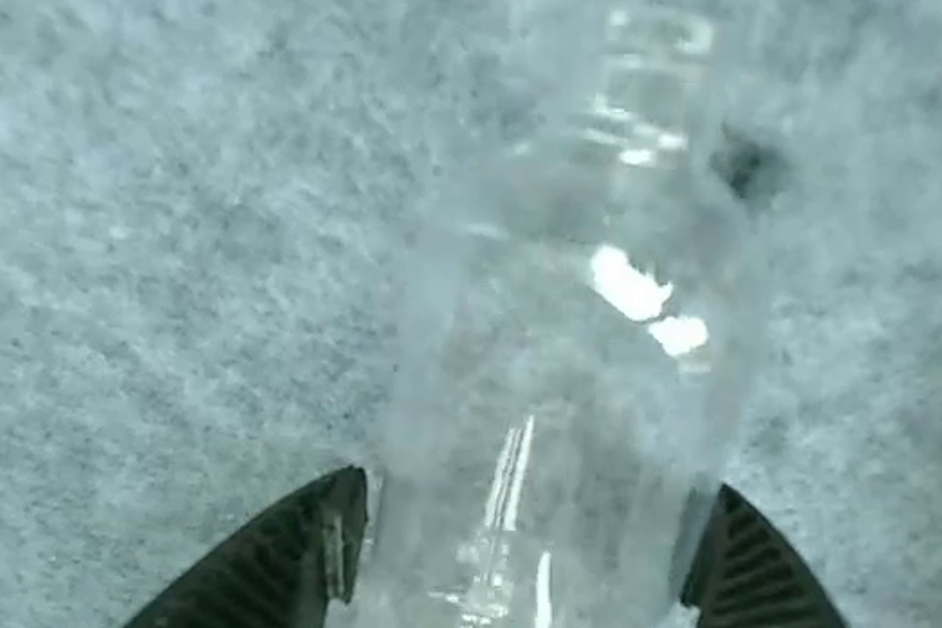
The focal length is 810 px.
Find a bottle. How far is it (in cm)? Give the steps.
Position in the image: (585, 323)
Edges: (399, 372), (731, 430)
Size in pixels = sqrt((731 - 399)**2 + (430 - 372)**2) = 337 px
True size ~ 4.9 cm
Distance = focal length * true size / size in pixels = 810 * 4.9 / 337 = 11.8 cm
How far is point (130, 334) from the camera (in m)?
0.123
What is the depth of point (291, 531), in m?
0.108
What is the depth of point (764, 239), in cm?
11.0
